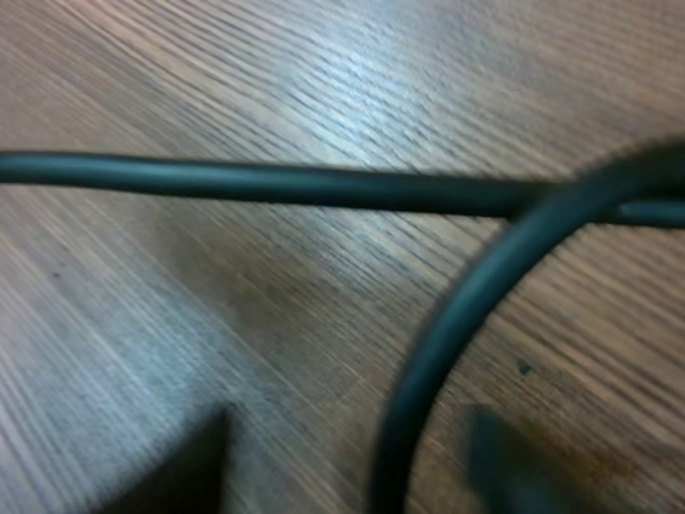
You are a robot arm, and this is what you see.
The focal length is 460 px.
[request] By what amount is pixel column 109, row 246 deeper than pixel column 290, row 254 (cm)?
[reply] Approx. 3.0 cm.
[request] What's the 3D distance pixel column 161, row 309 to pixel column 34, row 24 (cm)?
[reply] Approx. 14.4 cm.
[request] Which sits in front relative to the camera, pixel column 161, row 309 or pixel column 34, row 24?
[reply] Pixel column 161, row 309.
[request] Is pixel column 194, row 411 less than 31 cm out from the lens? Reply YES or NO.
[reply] YES.
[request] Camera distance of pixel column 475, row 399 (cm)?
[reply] Approx. 10.9 cm.
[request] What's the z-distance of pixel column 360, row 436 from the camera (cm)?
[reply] Approx. 11.9 cm.
